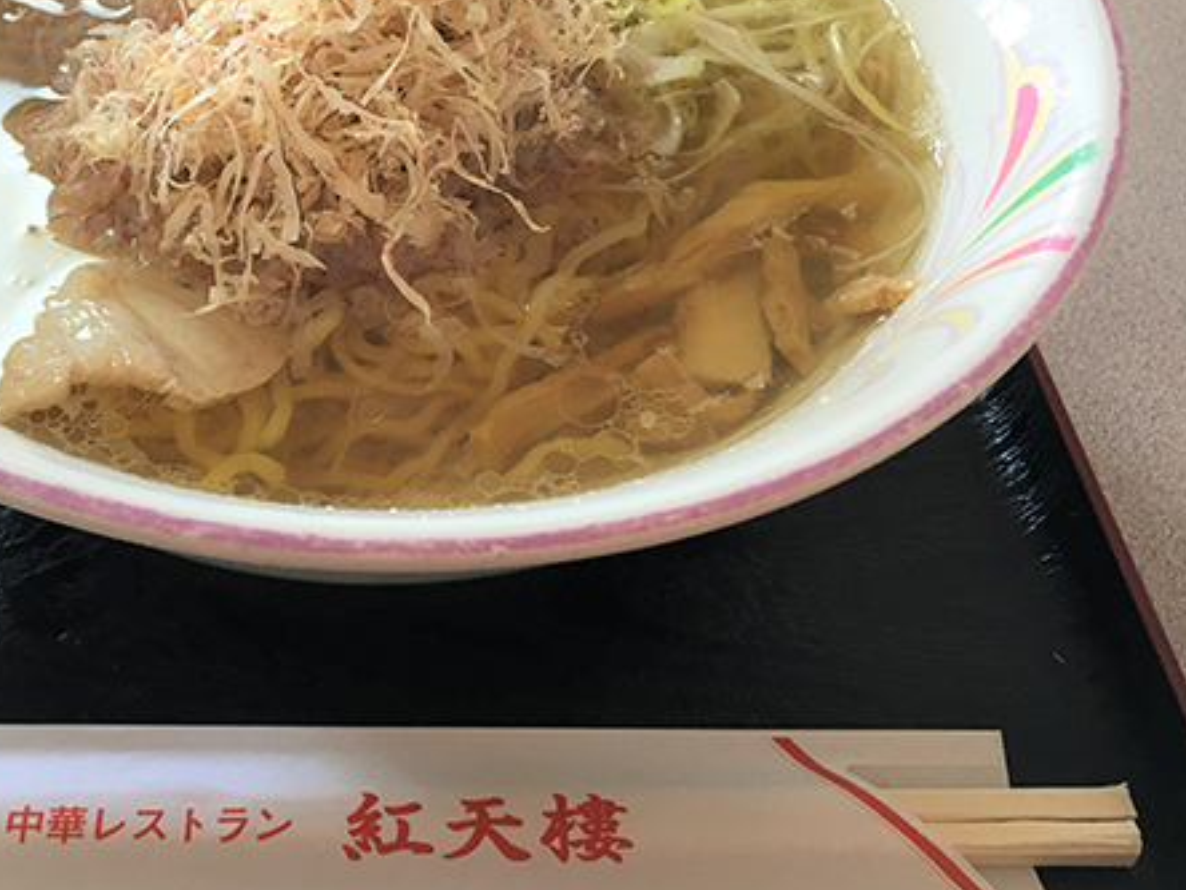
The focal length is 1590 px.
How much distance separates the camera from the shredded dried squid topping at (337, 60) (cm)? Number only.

23.9

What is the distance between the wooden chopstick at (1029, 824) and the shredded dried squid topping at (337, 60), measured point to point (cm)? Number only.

14.2

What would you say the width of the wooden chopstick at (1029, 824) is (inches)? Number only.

0.4

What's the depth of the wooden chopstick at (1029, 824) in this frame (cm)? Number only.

20.9

